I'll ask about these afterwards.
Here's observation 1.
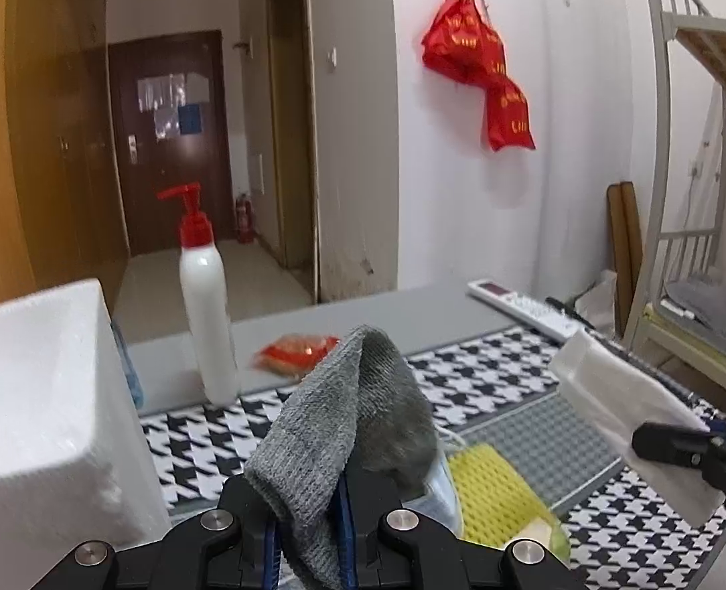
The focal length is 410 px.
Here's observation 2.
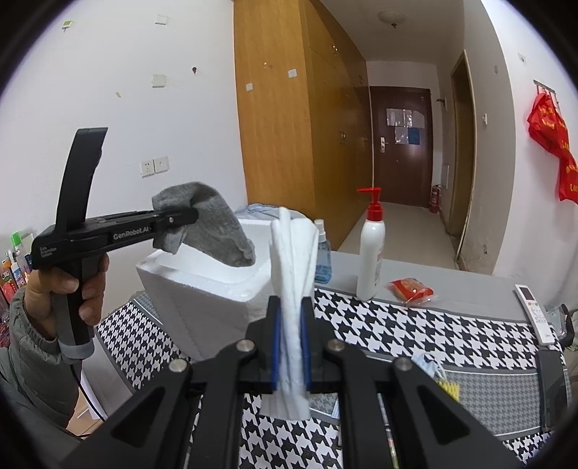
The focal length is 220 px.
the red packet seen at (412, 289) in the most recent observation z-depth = 35.8 centimetres
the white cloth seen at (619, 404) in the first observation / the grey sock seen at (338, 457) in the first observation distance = 17.2 centimetres
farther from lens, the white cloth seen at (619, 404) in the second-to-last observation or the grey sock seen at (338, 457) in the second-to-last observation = The white cloth
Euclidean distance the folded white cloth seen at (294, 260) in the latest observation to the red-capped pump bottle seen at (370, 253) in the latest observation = 25.0 centimetres
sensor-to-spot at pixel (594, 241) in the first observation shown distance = 200.2 centimetres
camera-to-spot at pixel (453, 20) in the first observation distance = 117.8 centimetres
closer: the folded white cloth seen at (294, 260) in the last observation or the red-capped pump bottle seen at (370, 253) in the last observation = The folded white cloth
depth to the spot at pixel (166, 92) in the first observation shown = 303.5 centimetres
